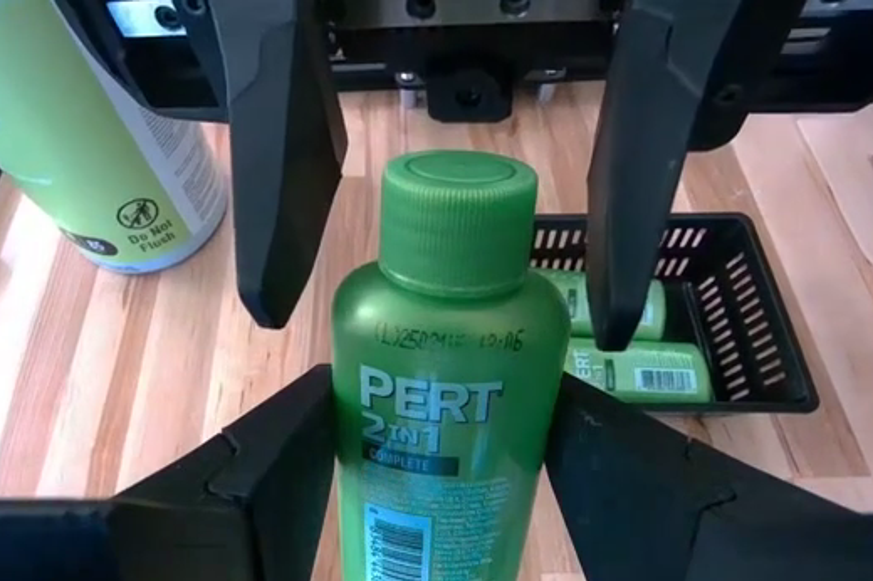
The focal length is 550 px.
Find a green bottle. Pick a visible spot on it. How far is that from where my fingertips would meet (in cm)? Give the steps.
Where the fingertips would meet: pixel (442, 402), depth ≈ 11.0 cm
Green bottle: pixel (449, 319), depth ≈ 8.1 cm
Forward = object depth - fingertip depth = 8.1 - 11.0 = -2.9 cm
Right of the fingertips ≈ -0.2 cm
Down from the fingertips ≈ -1.7 cm
Distance = sqrt(forward^2 + right^2 + down^2) = sqrt((-2.9)^2 + (-0.2)^2 + (-1.7)^2) = 3.4 cm
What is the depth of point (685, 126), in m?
0.084
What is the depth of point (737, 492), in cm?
6.0
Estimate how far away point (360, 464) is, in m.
0.096
